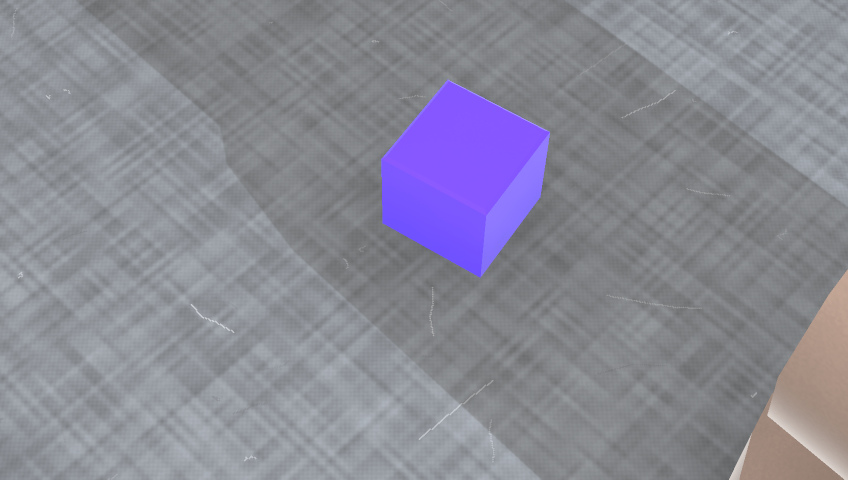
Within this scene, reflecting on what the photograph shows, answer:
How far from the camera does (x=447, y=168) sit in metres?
0.365

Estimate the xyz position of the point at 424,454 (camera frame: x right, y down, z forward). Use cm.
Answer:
(0.0, 5.4, 35.6)

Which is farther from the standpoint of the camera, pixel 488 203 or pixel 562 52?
pixel 562 52

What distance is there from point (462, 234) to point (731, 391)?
82mm

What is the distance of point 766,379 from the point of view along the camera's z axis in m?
0.369

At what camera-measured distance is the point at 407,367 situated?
37.0 cm

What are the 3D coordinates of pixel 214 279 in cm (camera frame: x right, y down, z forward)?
(-5.7, 1.1, 38.3)

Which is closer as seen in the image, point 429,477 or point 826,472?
point 826,472

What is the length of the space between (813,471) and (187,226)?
18.1 cm

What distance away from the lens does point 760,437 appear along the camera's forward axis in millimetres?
324

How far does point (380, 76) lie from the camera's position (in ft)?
1.388

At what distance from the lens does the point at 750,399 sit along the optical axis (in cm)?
36.6

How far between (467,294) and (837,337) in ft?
0.521

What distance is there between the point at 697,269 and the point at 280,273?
0.115 meters

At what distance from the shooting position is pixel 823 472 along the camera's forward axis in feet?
1.041

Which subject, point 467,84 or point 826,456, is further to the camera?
point 467,84

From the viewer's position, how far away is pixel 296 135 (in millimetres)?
411
